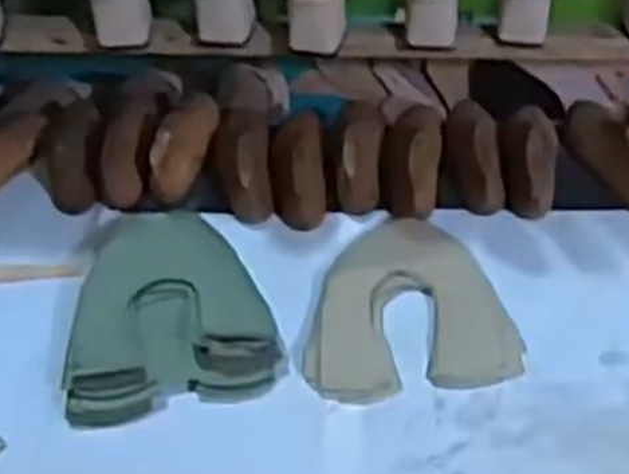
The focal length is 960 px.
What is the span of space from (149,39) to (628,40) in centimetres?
44.2

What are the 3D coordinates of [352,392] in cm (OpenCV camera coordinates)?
(3.2, 12.8, 78.8)

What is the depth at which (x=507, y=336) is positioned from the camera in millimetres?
797

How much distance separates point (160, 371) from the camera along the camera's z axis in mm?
799

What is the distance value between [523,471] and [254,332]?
0.249 metres

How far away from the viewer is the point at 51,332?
0.864 metres

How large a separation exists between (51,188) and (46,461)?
0.281 m

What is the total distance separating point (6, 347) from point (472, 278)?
0.408 m

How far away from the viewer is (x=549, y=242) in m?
0.857

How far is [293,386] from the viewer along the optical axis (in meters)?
0.793

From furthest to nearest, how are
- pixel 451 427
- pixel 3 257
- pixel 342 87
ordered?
pixel 342 87
pixel 3 257
pixel 451 427

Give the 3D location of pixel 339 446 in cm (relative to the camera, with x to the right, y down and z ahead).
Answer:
(2.1, 16.7, 76.3)

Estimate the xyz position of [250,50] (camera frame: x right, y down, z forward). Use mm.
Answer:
(-58, -175, 926)

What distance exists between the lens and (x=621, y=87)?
1193mm

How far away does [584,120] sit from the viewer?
91.3cm

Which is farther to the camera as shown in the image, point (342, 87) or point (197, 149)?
point (342, 87)

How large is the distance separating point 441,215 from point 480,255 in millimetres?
58

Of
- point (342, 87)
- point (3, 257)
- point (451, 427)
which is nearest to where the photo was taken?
point (451, 427)

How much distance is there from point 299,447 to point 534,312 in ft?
0.754

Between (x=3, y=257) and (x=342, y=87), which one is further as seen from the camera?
(x=342, y=87)

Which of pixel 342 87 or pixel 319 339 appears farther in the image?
pixel 342 87

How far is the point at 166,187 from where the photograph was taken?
3.031ft

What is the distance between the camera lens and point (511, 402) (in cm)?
76.7
